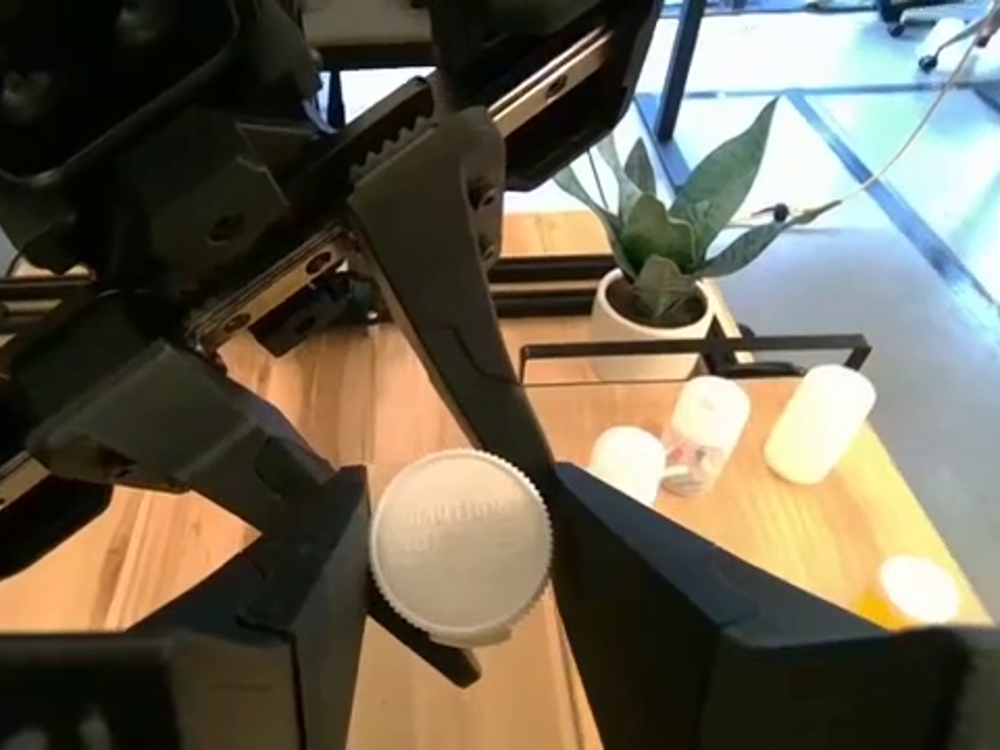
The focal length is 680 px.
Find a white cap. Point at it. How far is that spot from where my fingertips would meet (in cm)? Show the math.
Where the fingertips would meet: pixel (468, 491), depth ≈ 10.9 cm
White cap: pixel (461, 528), depth ≈ 9.7 cm
Ahead = object depth - fingertip depth = 9.7 - 10.9 = -1.2 cm
Right of the fingertips ≈ -0.2 cm
Down from the fingertips ≈ 0.3 cm
Distance = √(ahead² + right² + down²) = √((-1.2)² + (-0.2)² + 0.3²) = 1.3 cm
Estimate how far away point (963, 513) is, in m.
1.44
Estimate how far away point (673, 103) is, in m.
2.46
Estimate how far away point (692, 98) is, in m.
2.71
